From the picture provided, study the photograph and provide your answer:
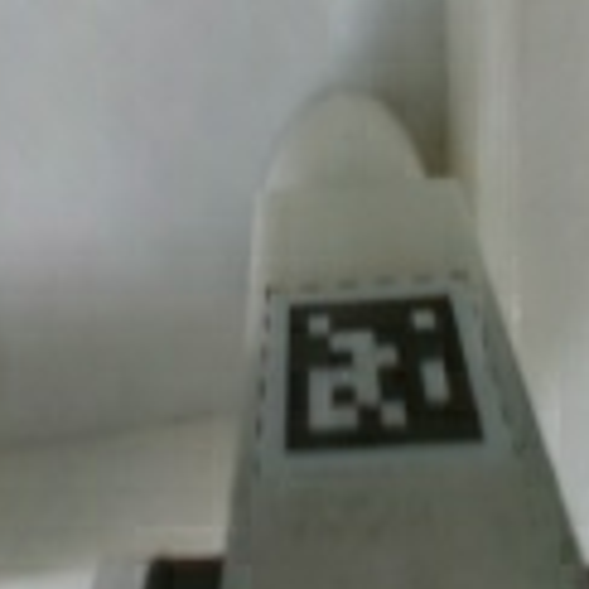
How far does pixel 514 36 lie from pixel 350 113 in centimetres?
3.3

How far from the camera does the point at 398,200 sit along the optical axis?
10.6 cm

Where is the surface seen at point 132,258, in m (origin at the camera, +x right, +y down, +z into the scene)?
(-0.031, -0.004, 0.149)

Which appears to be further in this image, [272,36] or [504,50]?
[272,36]

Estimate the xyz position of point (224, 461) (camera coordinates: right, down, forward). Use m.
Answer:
(-0.013, 0.018, 0.148)

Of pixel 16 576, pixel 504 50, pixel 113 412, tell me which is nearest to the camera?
pixel 504 50

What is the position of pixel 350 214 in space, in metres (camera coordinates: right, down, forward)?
(0.008, -0.006, 0.104)

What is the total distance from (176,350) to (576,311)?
7.6 cm

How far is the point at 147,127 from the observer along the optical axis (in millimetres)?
143

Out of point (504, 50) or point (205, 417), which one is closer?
point (504, 50)

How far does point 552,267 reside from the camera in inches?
4.81

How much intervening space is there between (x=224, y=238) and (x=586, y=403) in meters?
0.068

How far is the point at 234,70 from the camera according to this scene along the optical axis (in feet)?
0.461

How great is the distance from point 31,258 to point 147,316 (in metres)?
0.022

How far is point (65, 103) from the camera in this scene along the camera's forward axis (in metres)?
0.142

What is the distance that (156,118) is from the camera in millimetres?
142

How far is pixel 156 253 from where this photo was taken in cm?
14.8

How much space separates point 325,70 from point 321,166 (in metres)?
0.013

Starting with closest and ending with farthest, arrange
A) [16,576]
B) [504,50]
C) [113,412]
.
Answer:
[504,50] < [16,576] < [113,412]

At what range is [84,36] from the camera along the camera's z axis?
0.139 meters

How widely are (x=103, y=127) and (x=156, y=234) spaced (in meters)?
0.015

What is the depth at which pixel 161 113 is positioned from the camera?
0.467 feet

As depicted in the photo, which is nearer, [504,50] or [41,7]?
[504,50]
